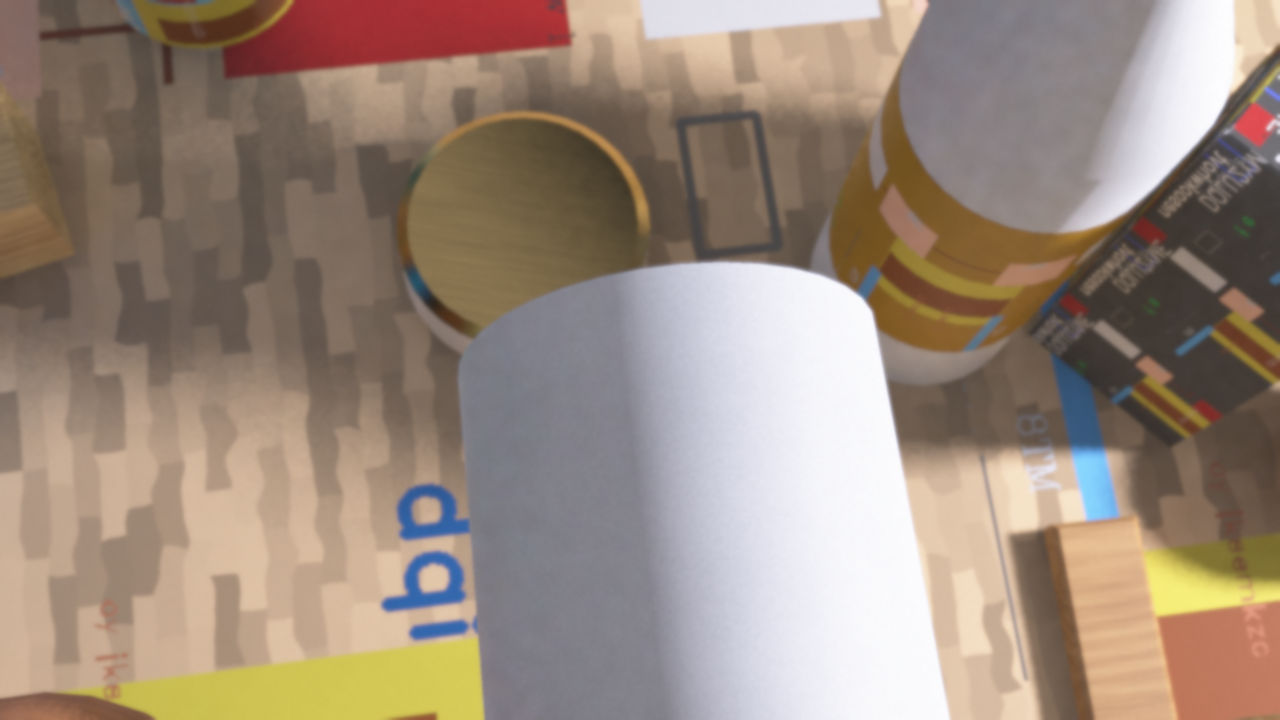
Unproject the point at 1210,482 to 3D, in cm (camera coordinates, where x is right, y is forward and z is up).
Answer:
(19.9, 56.1, -4.3)

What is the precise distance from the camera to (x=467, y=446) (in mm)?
267

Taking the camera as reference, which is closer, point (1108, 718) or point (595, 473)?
point (595, 473)

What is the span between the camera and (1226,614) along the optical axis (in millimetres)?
548

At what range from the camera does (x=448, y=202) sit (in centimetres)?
53.6

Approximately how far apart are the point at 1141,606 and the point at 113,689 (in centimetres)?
33.9

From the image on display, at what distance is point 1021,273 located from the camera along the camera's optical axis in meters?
0.452

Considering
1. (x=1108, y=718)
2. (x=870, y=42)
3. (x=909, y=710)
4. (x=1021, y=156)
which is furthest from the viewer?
(x=870, y=42)

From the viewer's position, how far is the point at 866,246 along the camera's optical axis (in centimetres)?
49.1

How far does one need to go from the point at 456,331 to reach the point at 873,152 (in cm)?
15.2

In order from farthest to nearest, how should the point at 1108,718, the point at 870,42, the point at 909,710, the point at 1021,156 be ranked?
the point at 870,42 → the point at 1108,718 → the point at 1021,156 → the point at 909,710

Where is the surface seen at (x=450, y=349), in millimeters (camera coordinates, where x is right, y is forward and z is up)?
(-66, 559, 4)

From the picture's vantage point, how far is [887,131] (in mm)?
444

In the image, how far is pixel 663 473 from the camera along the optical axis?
0.237m

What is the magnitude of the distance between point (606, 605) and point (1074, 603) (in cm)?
34.0

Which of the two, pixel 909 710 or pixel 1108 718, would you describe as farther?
pixel 1108 718

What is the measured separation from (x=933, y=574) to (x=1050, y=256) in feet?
0.484

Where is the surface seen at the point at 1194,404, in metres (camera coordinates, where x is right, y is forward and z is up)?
(0.182, 0.527, -0.015)

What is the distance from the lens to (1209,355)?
1.628 ft

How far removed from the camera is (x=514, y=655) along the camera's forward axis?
0.792ft

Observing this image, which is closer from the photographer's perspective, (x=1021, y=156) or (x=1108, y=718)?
(x=1021, y=156)

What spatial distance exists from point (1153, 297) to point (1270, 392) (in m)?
0.108

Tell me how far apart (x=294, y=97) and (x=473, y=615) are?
199mm
